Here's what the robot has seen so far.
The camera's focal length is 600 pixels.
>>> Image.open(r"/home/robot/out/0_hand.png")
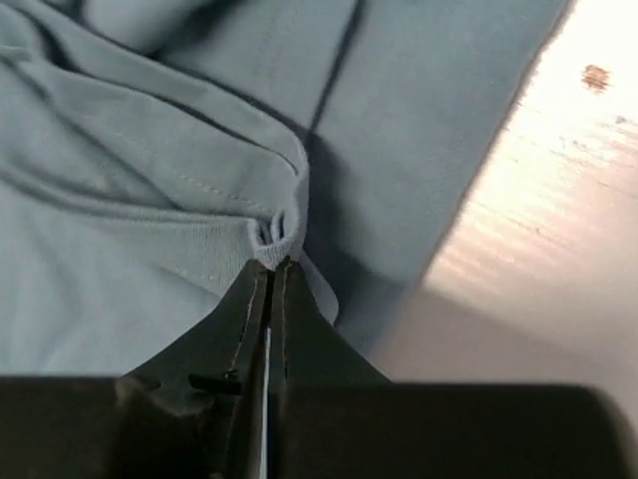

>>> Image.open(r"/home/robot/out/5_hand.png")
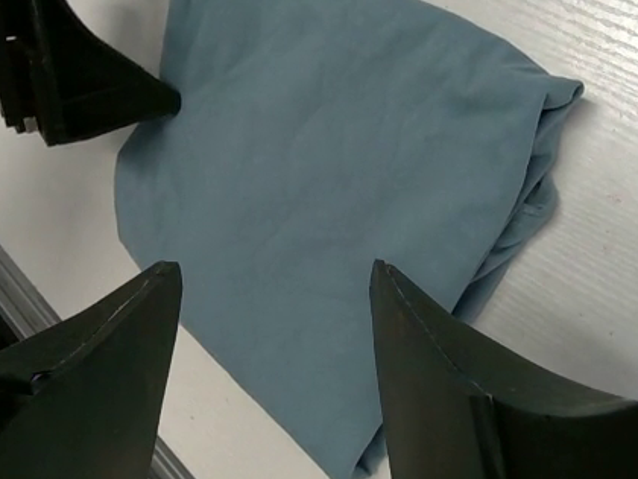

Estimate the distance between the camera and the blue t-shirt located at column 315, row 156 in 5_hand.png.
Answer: 31.8cm
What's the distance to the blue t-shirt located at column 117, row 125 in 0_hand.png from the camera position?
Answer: 18.7cm
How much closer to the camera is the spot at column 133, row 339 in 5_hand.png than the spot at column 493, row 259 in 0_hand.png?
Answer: 4.5cm
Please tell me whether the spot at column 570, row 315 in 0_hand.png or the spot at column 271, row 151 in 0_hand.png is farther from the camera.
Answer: the spot at column 271, row 151 in 0_hand.png
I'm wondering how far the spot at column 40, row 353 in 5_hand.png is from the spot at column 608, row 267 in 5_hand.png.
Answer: 23.8cm
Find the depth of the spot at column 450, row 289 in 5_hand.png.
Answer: 27.9cm
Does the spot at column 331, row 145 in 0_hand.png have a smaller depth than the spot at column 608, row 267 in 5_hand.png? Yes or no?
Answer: yes
